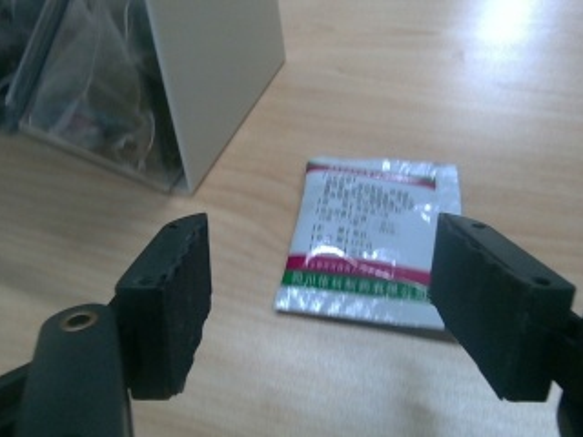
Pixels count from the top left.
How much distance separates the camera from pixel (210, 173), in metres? Approx. 0.206 m
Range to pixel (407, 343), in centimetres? Approx. 14.1 cm
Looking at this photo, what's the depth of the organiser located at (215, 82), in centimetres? Approx. 19.5 cm
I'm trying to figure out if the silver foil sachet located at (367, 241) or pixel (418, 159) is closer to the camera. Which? The silver foil sachet located at (367, 241)
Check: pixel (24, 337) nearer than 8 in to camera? Yes
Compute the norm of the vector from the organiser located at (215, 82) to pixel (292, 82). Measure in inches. Approx. 2.7 in
